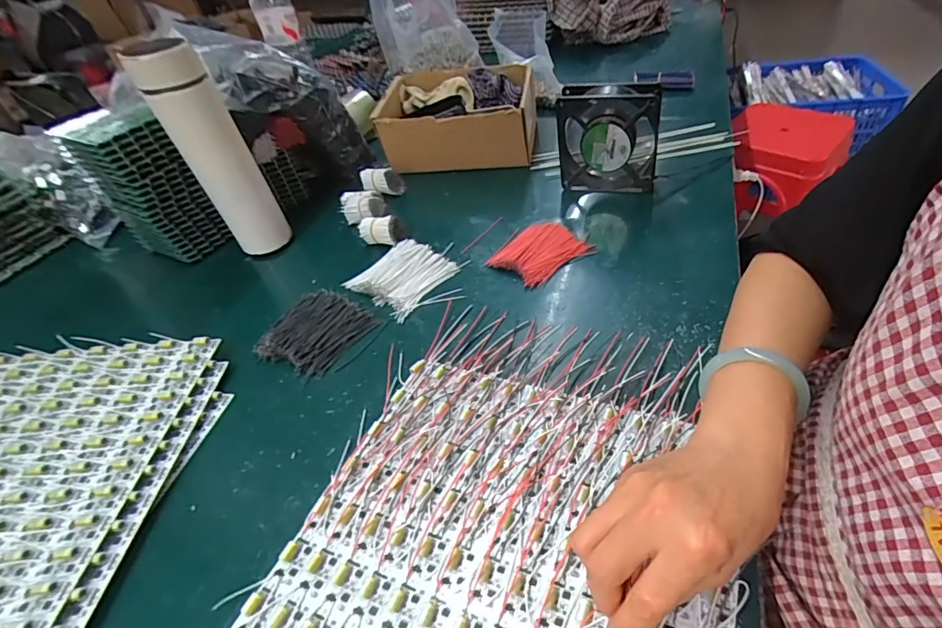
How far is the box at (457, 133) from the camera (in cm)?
70.4
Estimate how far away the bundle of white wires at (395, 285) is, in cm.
52.3
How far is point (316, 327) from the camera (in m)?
0.458
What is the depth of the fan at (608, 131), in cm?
57.3
